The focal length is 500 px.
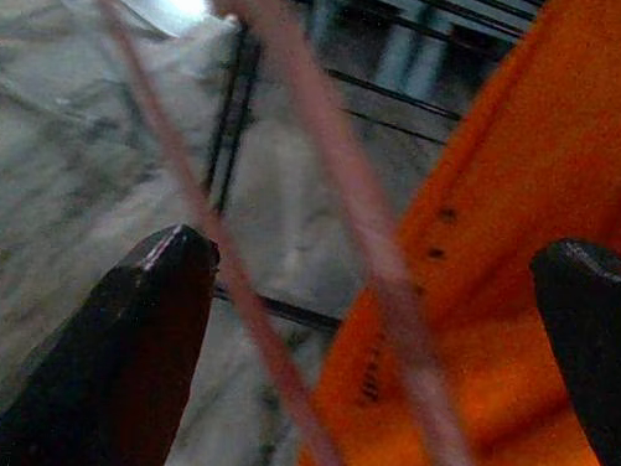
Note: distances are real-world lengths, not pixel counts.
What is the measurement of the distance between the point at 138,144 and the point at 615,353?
3.271 ft

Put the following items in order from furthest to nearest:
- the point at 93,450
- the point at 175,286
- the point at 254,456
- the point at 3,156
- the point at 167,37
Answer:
the point at 167,37 → the point at 3,156 → the point at 254,456 → the point at 175,286 → the point at 93,450

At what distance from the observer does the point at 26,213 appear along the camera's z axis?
0.878m

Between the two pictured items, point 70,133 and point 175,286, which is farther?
point 70,133

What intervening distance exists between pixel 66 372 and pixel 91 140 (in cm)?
103.5

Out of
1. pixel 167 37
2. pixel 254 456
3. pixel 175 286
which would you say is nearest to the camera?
pixel 175 286

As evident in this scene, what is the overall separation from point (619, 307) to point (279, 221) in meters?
0.913

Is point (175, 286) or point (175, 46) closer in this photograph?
point (175, 286)

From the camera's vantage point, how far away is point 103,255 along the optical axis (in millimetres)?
860

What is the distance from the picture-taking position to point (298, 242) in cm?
95.5

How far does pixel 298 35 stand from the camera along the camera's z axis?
137 mm

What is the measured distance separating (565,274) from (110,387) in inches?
2.96

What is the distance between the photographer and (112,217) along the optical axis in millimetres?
907

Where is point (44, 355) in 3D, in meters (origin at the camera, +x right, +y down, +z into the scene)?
(-0.033, 0.015, 0.064)

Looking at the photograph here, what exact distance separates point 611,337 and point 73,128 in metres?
1.082

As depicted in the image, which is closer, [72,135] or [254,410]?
[254,410]

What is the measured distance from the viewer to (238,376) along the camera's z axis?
2.529 ft

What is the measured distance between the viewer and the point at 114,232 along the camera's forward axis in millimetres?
890

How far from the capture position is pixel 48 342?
0.067 metres

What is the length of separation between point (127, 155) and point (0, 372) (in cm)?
44.9

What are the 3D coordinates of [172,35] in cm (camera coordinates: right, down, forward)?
(-33.5, -48.3, 125.2)

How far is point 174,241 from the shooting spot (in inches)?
3.53

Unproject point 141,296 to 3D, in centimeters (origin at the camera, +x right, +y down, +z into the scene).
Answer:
(-2.4, 0.9, 7.2)
